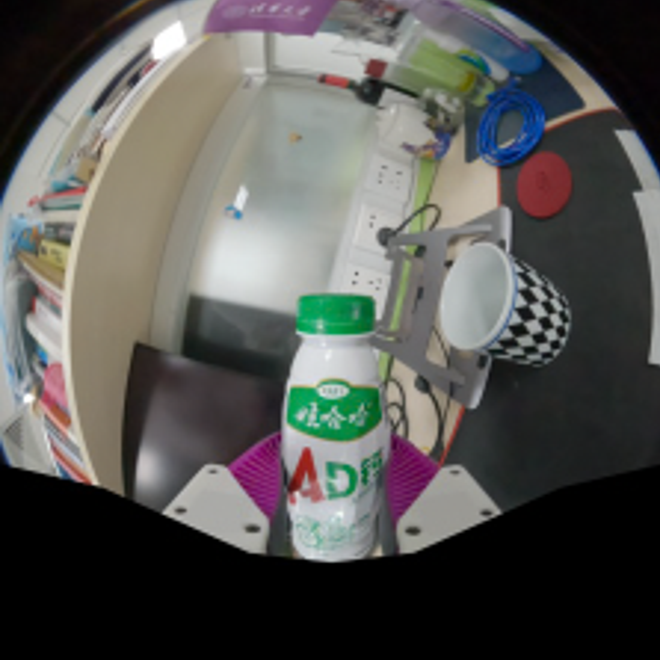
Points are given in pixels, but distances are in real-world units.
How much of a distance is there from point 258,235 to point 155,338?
0.921ft

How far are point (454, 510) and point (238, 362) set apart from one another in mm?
458

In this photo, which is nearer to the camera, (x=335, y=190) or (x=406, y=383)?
(x=406, y=383)

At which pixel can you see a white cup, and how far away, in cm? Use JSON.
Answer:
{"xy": [489, 297], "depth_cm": 17.6}

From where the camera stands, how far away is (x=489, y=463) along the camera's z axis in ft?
0.64

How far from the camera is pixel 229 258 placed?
0.44 metres

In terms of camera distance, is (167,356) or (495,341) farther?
(167,356)

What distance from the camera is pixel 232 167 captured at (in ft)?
1.33

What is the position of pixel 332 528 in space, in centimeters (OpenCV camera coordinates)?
(0.1, 9.4, 9.5)

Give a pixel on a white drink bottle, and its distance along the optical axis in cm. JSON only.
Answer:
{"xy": [332, 436], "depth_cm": 9.4}

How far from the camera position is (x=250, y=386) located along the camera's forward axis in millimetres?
396

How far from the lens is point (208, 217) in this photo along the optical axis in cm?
41.5

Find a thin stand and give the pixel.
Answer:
(415,250)

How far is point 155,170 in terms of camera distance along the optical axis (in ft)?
0.88

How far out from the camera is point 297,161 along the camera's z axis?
0.43 meters

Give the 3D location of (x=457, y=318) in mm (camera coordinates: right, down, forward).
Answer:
(99, -9, 185)

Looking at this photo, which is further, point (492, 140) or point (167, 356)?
point (167, 356)

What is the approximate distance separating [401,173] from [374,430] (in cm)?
49.1

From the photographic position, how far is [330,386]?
0.10 m

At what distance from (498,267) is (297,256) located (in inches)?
14.39

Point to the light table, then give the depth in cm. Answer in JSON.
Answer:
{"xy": [312, 220], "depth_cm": 45.2}
